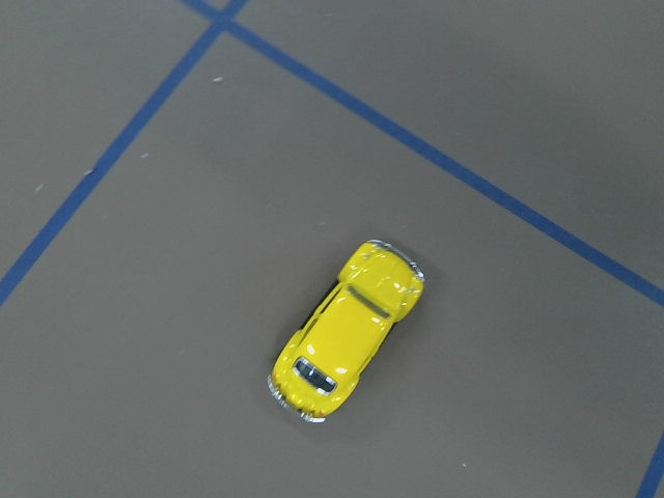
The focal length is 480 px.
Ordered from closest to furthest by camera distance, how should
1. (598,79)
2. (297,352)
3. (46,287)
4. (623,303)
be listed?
(297,352)
(46,287)
(623,303)
(598,79)

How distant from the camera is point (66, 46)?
325 millimetres

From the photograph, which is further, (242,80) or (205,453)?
(242,80)

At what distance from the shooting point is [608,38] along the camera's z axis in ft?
1.169

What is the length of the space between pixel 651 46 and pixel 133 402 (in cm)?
43.9

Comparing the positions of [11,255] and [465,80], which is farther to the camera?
[465,80]

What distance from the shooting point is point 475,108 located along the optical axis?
13.32 inches

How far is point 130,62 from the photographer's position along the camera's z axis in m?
0.326

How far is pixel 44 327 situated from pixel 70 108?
0.468ft

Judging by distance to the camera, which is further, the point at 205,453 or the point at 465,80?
the point at 465,80

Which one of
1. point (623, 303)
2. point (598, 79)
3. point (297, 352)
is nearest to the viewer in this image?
point (297, 352)

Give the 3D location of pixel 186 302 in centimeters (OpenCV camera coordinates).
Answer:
(-9.1, 3.2, 30.1)

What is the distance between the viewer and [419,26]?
0.347 metres

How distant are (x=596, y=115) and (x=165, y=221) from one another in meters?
0.308

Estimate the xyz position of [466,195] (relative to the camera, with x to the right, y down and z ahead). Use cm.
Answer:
(9.1, -3.8, 32.7)

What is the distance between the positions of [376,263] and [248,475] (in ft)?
0.483

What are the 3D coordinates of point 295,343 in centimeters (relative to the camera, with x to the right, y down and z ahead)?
(-2.1, 5.4, 28.1)

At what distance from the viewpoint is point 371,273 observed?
0.287m

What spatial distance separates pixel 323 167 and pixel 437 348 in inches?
5.50

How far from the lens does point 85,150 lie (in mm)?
313

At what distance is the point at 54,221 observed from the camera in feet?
0.993

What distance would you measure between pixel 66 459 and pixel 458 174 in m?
0.301

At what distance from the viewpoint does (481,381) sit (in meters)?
0.305
